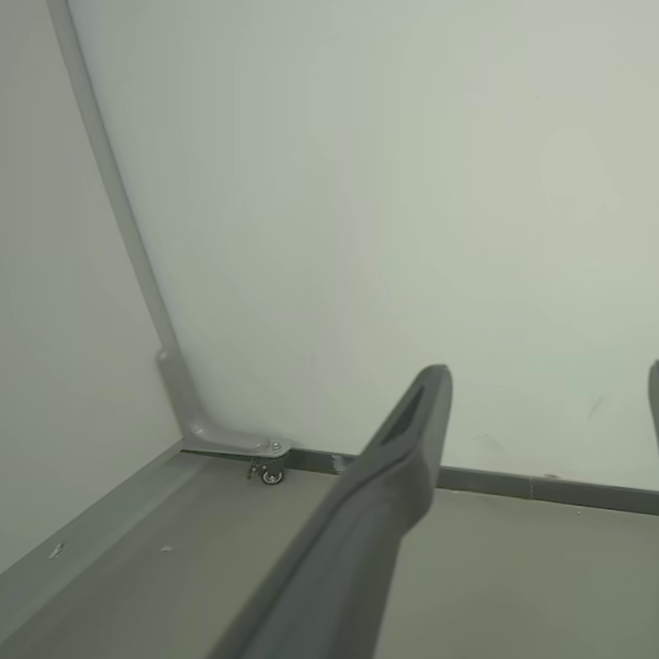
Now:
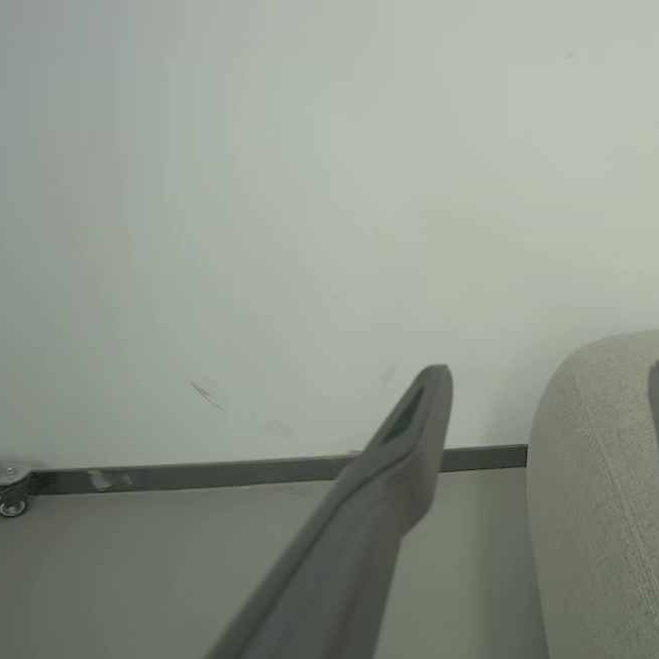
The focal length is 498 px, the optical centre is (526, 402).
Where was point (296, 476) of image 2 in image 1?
[495, 489]
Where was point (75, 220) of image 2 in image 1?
[360, 248]
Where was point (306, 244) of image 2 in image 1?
[545, 279]
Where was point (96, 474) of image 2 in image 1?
[337, 459]
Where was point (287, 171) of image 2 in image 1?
[540, 212]
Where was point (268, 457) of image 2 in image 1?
[475, 468]
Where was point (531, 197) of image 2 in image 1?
out of view
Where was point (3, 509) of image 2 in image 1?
[266, 477]
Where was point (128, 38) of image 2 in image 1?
[426, 95]
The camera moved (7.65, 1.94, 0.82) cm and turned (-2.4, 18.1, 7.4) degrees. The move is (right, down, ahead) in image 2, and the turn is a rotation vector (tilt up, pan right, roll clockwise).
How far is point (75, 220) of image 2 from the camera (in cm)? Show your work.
Match in image 1: (360, 248)
Lens distortion: too large to triangulate
Estimated depth: about 60.6 cm
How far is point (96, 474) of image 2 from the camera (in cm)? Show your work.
Match in image 1: (337, 459)
Lens distortion: too large to triangulate
Estimated depth: about 79.8 cm
